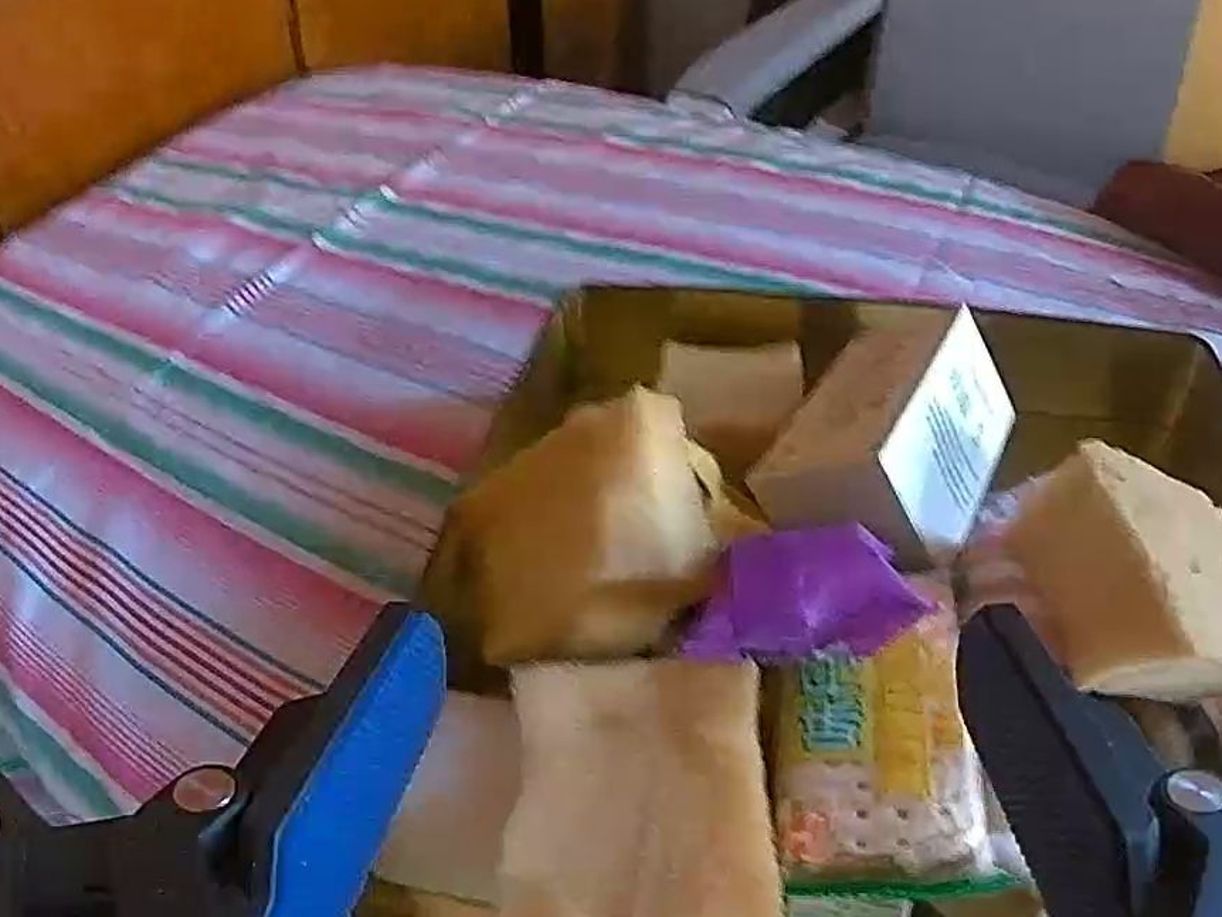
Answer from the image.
<question>The purple packet at (827, 586), length end to end? Answer in a sentence.</question>
<answer>It's about 47 mm long.</answer>
<question>Please give distance of the purple packet at (827, 586) from the striped cloth at (172, 438). Tell me briefly.</question>
<answer>Approximately 303 mm.</answer>
<question>Which object, the striped cloth or the purple packet at (827, 586), has more distance to the camera? Answer in a sentence.</question>
<answer>The striped cloth is farther.</answer>
